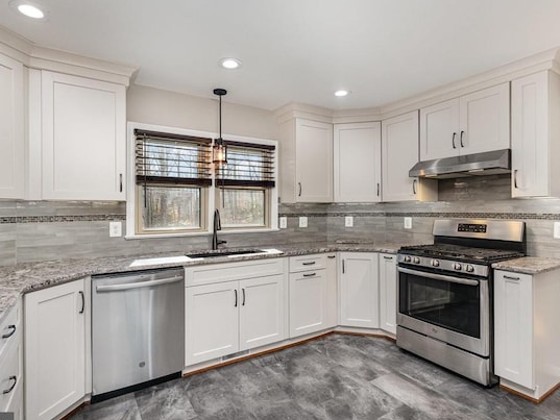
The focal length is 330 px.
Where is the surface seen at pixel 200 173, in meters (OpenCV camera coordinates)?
(-0.79, -0.36, 3.30)

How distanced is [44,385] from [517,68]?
390 centimetres

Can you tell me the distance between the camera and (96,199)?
8.31ft

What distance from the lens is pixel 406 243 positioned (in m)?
3.75

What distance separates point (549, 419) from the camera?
210cm

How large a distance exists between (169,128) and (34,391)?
222cm

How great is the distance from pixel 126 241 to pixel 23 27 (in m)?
1.66

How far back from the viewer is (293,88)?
3.13m

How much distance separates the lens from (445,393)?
2390 millimetres

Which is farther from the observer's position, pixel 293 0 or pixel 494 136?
pixel 494 136

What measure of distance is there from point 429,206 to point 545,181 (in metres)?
1.18

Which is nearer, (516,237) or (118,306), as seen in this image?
(118,306)

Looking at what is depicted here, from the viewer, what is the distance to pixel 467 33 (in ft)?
7.18

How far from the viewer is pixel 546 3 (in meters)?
1.88

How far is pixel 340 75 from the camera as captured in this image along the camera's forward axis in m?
2.84

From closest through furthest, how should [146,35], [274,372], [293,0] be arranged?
1. [293,0]
2. [146,35]
3. [274,372]

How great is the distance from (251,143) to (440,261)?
2.16 meters

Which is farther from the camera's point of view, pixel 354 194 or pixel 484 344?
pixel 354 194

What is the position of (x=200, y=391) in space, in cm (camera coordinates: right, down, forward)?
(-58, 133, 241)

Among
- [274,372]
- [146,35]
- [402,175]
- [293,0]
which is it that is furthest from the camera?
[402,175]

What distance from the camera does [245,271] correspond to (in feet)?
9.53

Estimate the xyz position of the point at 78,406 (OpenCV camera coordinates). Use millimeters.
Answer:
(-1338, 1309, 2175)

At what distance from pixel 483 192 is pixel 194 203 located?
109 inches
